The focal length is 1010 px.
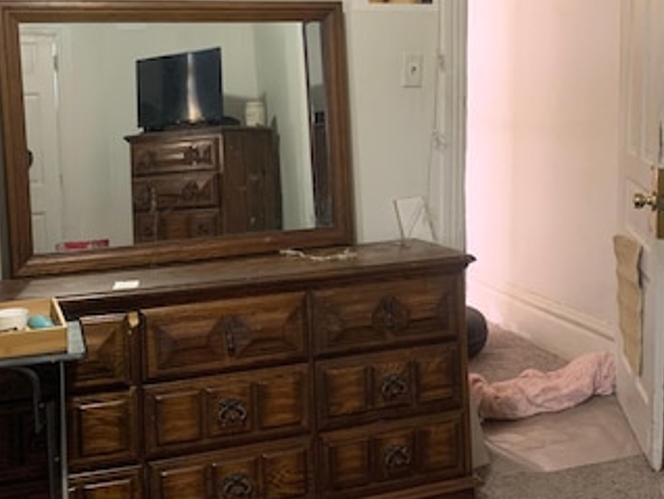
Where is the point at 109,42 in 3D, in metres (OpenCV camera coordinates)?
(-0.68, -0.63, 3.12)

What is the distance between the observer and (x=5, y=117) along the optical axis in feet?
9.94

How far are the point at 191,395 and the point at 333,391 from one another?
1.37 ft

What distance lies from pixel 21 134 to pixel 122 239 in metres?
0.43

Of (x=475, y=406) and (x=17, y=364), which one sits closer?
(x=17, y=364)

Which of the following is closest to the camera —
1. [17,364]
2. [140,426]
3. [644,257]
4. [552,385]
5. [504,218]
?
[17,364]

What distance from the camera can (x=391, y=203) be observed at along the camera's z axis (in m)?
3.51

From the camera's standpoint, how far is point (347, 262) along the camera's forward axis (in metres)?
3.10

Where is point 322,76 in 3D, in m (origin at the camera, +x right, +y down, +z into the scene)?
(-0.03, -0.58, 3.34)

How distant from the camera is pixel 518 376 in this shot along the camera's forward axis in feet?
14.3

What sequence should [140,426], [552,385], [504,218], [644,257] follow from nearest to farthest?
[140,426], [644,257], [552,385], [504,218]

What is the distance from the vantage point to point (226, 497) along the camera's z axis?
296cm

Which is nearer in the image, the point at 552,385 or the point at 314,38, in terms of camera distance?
the point at 314,38

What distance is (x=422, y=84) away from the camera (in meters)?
3.49

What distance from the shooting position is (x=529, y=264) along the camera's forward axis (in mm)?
4982

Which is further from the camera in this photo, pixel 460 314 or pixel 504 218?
pixel 504 218

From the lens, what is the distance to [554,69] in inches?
179

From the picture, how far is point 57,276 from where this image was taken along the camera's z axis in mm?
3099

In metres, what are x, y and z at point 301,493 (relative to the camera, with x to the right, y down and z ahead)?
(-0.08, 0.71, 3.04)

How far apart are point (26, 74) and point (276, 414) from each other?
1245 mm

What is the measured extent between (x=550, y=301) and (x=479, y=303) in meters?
0.74

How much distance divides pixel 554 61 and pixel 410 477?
7.25 feet

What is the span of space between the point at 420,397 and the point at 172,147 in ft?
3.59
